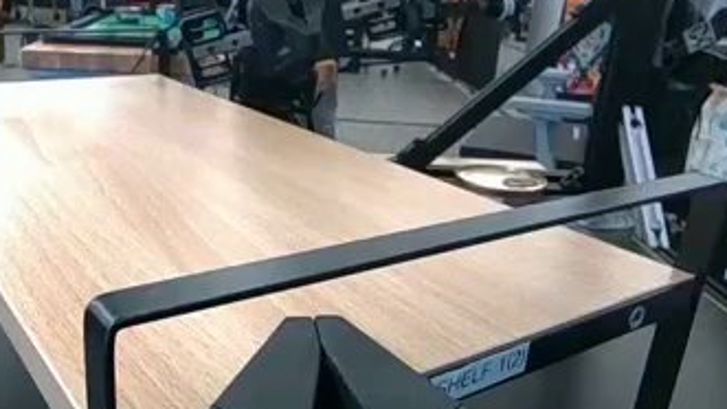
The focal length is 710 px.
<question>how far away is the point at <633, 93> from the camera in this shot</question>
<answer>Roughly 0.777 m.</answer>
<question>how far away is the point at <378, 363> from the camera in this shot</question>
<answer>Roughly 0.087 m.</answer>
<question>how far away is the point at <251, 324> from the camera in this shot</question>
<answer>Roughly 0.188 m.</answer>
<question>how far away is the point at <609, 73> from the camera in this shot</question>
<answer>Roughly 0.775 m.</answer>
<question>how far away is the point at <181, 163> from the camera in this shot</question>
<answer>Roughly 0.322 m.</answer>
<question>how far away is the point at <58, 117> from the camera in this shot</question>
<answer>Roughly 0.386 m.</answer>
